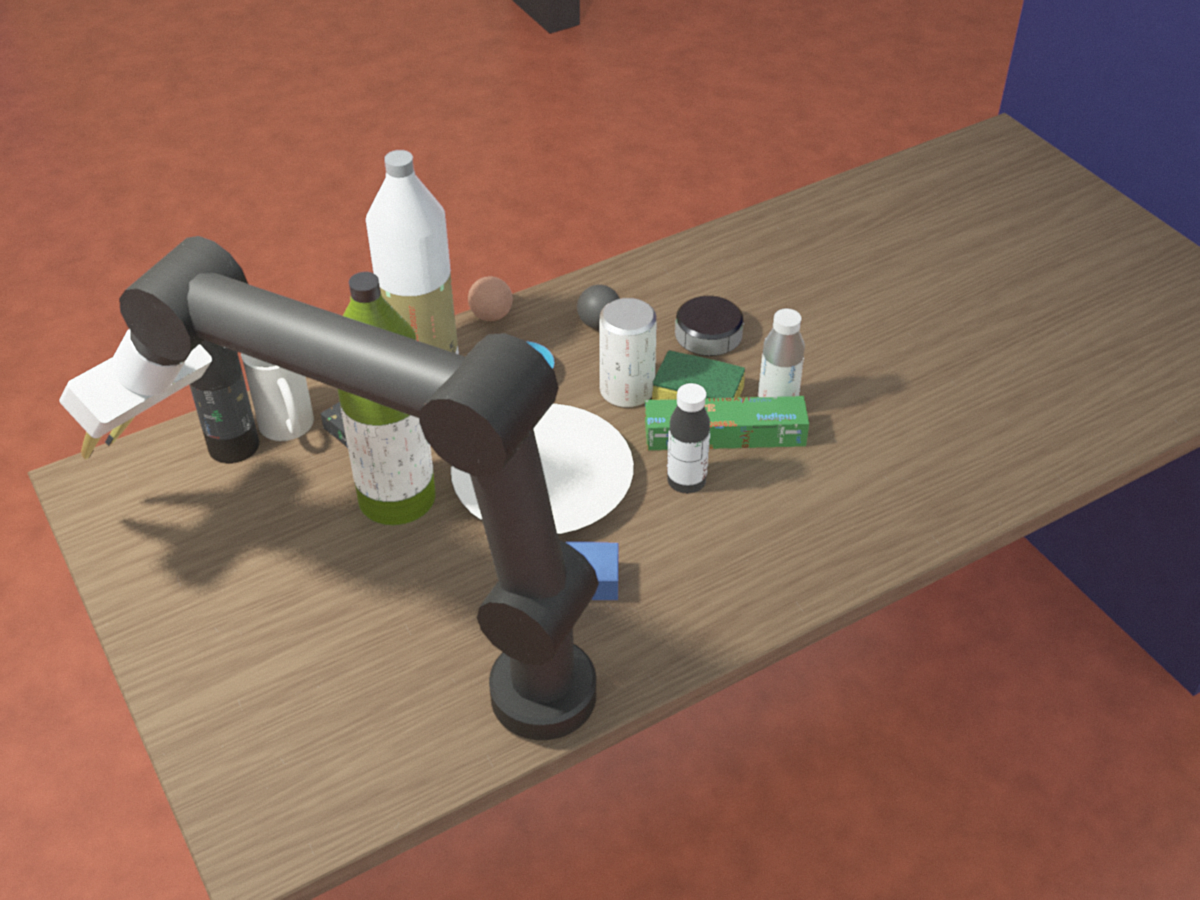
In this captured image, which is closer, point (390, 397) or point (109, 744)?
point (390, 397)

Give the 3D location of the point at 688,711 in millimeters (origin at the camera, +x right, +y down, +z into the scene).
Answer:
(141, 418, 2283)

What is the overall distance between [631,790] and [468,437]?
3.882 ft

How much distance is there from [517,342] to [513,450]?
0.09m

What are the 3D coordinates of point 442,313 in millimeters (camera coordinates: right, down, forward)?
(-184, -160, 1673)

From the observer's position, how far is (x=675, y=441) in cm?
157.6

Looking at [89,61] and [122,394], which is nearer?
[122,394]

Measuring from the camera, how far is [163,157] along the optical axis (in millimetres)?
3387

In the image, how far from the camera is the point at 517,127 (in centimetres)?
347.3

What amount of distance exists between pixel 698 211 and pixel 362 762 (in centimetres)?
208.1

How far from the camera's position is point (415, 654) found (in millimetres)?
1469

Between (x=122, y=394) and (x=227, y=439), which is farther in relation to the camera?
(x=227, y=439)

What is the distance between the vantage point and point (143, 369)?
1377 millimetres

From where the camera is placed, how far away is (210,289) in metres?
1.29

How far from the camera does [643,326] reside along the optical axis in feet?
5.40

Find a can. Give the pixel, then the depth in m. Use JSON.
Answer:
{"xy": [627, 352], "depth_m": 1.659}

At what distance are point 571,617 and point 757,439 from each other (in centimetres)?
45.5

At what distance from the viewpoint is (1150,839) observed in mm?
2121

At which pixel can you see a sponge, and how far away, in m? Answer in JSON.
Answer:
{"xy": [699, 373], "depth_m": 1.721}
